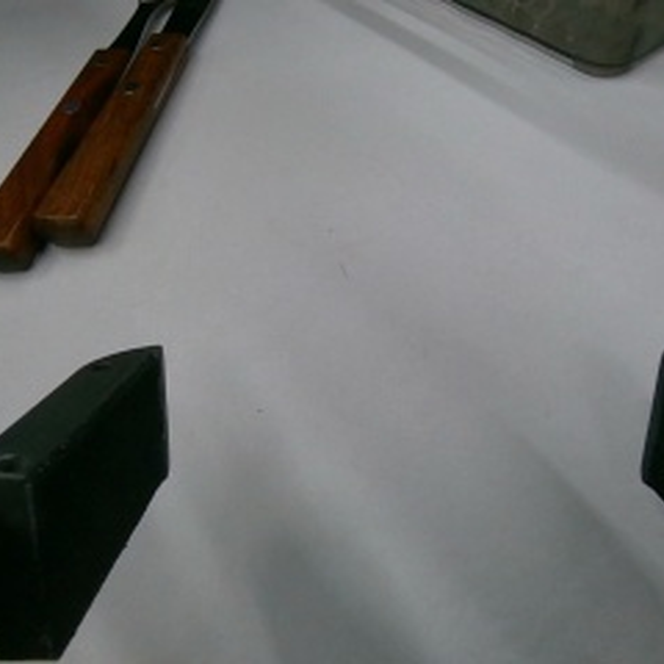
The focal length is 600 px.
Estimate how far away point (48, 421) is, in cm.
6.8
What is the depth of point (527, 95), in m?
0.185
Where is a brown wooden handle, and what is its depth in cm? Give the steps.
Location: (78, 200)
Endpoints: (93, 127), (140, 150)
Apparent size = sqrt((140 - 93)^2 + (150 - 127)^2) = 52 px
Physical size ≈ 1.5 cm
Depth = focal length * physical size / apparent size = 600 * 1.5 / 52 = 17.3 cm
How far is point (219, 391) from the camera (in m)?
0.132
